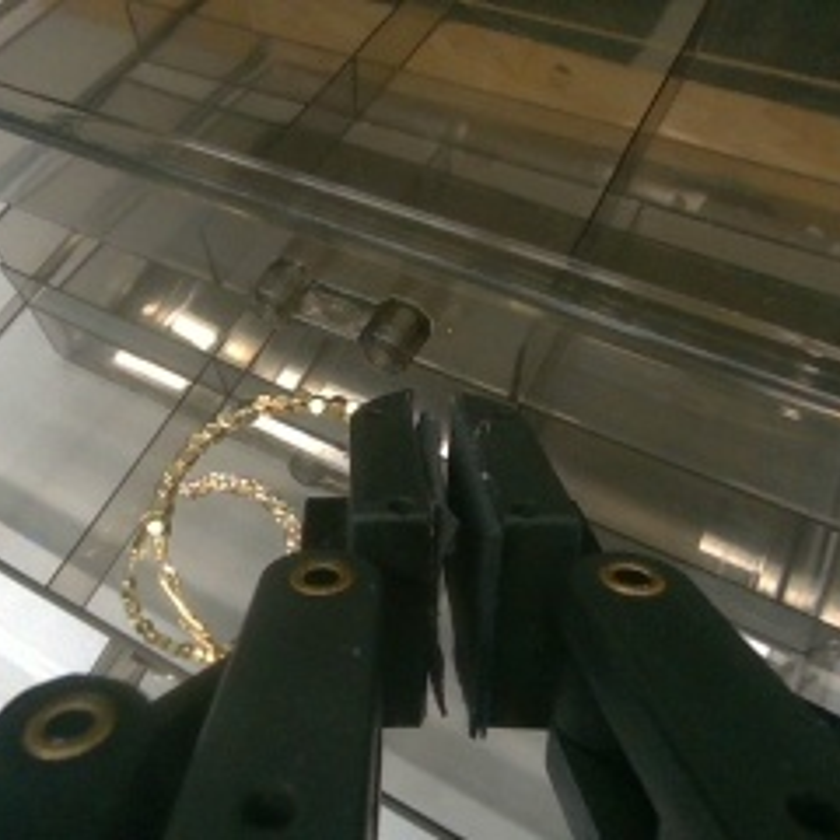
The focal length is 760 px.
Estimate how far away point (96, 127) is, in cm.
15.8
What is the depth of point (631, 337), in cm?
12.1
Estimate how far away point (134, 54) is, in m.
0.218
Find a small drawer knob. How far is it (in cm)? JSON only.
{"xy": [397, 327], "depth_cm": 14.2}
